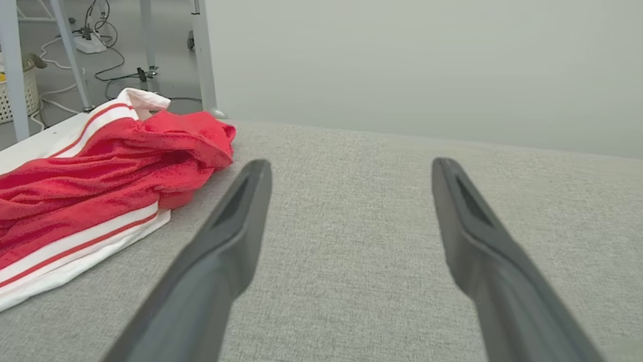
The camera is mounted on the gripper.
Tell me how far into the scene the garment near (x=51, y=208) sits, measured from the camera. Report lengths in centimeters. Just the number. 27.8
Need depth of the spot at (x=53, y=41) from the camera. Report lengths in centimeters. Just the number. 190.5
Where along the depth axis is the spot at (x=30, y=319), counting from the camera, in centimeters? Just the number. 25.9
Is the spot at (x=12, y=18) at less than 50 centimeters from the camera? No.
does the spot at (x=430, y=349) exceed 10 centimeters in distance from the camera Yes.
